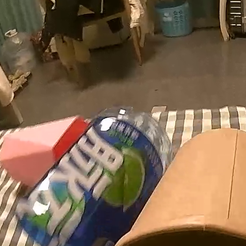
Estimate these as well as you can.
nearest to cam (the blue-labelled bottle located at [87, 181]|point [156, 8]) - the blue-labelled bottle located at [87, 181]
point [46, 121] camera depth - 157 cm
extra camera distance point [45, 158] compared to point [202, 191] - 11 cm
point [36, 7] minus point [89, 174] depth - 270 cm
estimated depth of point [194, 59] - 179 cm
the blue-labelled bottle located at [87, 181] ↔ point [45, 158] distance - 6 cm
